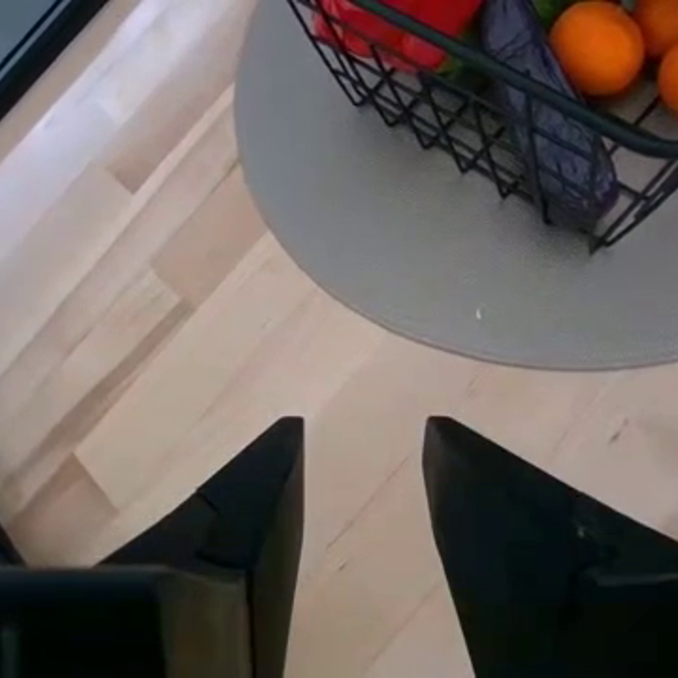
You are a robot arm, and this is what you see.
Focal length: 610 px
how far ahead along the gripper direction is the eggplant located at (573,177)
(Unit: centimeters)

16.1

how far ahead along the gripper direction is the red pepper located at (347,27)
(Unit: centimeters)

18.0

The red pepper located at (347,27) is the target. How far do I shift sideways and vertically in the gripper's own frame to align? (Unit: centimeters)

right by 0.8, up by 9.3

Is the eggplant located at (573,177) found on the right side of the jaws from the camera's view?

yep

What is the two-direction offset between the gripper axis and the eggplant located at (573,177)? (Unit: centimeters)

right by 10.1, up by 3.5

